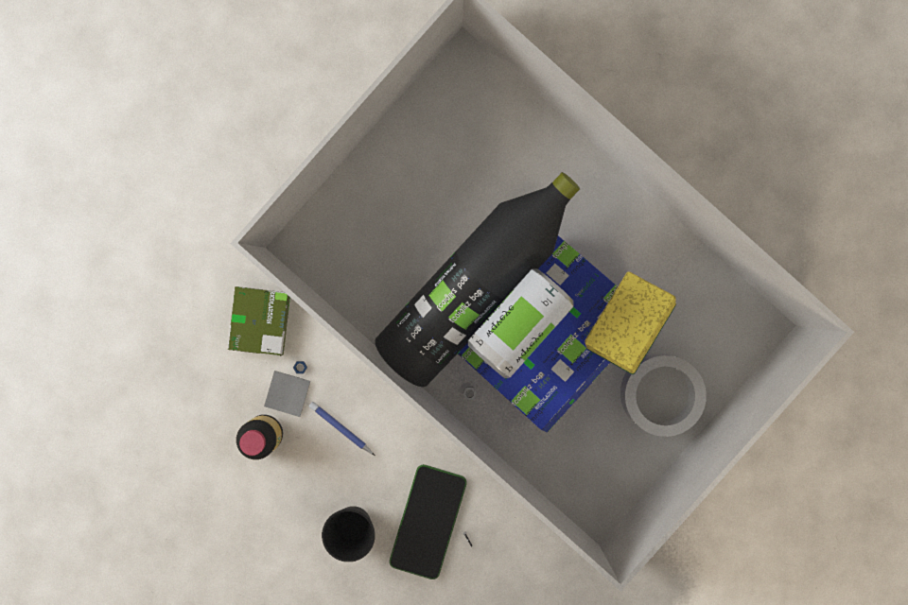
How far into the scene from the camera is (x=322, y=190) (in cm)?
166.9

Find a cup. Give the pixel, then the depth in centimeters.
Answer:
[348,534], 167.6 centimeters

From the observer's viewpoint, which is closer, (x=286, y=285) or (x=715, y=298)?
(x=286, y=285)

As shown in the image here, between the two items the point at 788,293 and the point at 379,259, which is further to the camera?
the point at 379,259

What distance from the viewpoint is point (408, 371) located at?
1.551 metres

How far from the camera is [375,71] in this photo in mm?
1670

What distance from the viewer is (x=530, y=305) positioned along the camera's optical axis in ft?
4.839

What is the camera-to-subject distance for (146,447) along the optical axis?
5.506ft

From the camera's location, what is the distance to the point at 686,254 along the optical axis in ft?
5.483

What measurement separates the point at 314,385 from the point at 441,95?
1.362ft

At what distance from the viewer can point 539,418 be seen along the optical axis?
157.5 centimetres

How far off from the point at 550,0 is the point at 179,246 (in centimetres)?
58.4

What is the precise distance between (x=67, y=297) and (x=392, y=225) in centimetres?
43.9

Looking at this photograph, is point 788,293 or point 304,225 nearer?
point 788,293

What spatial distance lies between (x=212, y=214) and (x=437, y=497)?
0.476 metres

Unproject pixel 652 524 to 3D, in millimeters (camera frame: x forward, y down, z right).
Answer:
(1538, 268, 240)

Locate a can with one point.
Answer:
(520, 323)

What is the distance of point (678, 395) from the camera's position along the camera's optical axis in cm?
167.4

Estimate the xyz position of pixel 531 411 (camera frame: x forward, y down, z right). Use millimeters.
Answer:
(1578, 135, 96)
